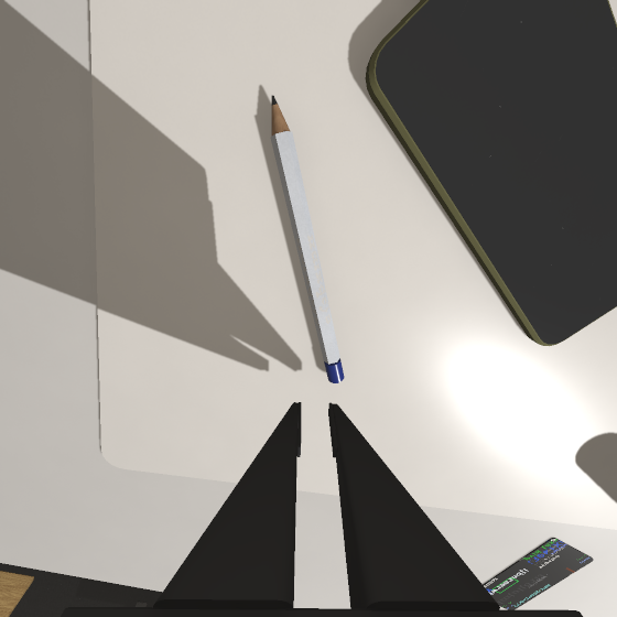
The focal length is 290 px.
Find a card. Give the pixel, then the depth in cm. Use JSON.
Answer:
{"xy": [536, 573], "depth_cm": 23.2}

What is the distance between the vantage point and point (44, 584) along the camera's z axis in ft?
5.696

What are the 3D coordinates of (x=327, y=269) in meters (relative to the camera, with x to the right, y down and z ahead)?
(0.009, -0.018, 0.132)

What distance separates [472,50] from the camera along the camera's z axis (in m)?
0.098

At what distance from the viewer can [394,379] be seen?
15.6cm

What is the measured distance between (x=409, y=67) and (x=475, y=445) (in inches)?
7.75

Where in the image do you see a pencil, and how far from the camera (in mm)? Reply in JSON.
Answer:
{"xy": [305, 240], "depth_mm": 119}

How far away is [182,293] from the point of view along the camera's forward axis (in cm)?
13.3

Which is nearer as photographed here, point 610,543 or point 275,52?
point 275,52

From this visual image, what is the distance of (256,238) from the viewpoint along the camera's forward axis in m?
0.125

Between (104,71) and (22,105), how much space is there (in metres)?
0.034

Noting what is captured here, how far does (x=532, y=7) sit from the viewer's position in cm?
9.4

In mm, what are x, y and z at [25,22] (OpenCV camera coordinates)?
(-96, -97, 97)

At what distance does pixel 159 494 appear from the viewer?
18.2 cm

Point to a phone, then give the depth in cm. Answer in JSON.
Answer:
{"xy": [516, 143], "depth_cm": 10.9}

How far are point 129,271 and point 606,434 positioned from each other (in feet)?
0.938

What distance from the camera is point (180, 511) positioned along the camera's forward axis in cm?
18.8

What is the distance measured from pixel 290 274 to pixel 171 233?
54 millimetres

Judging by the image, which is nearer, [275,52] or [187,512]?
[275,52]

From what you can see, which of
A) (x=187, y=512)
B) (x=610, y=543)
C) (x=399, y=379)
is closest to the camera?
(x=399, y=379)
